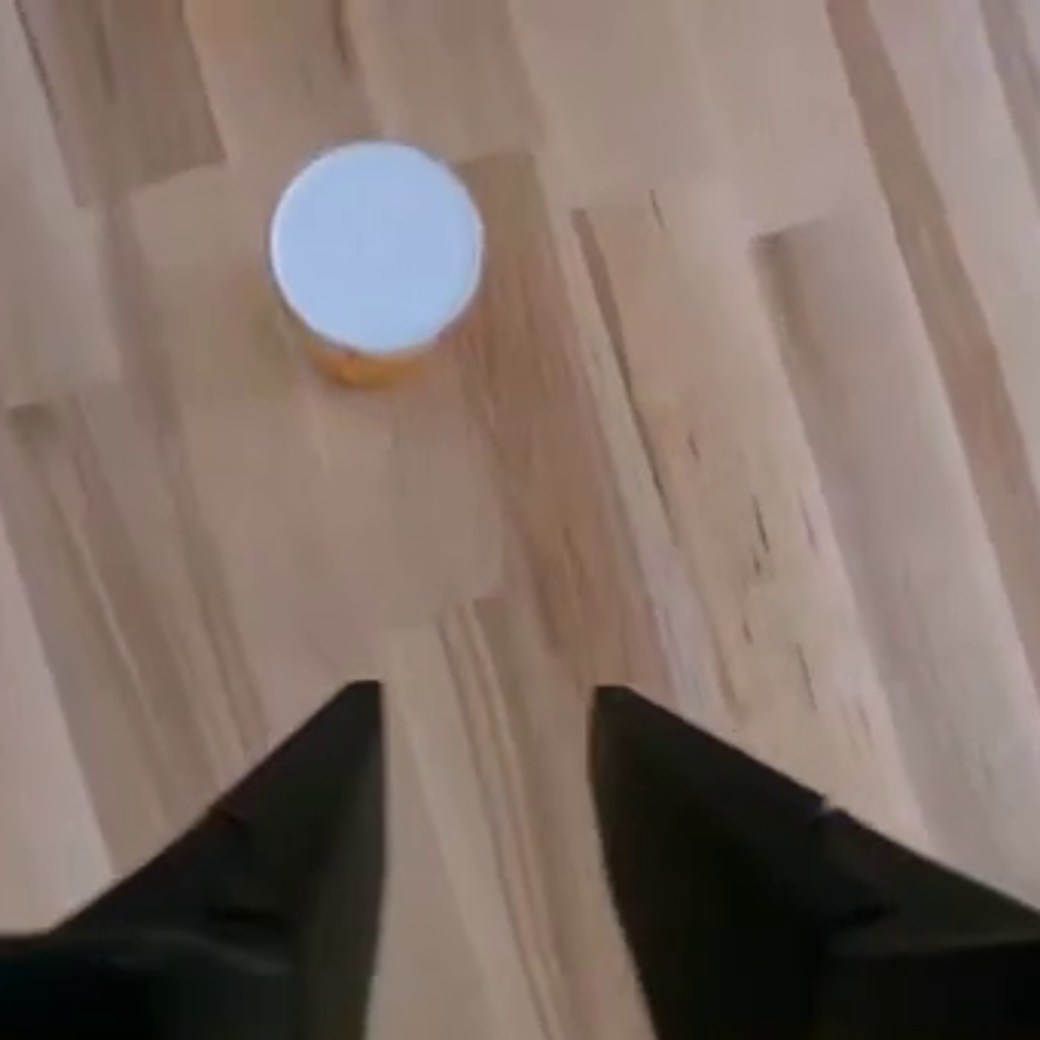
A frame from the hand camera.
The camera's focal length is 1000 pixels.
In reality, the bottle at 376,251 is 4.6 centimeters wide.
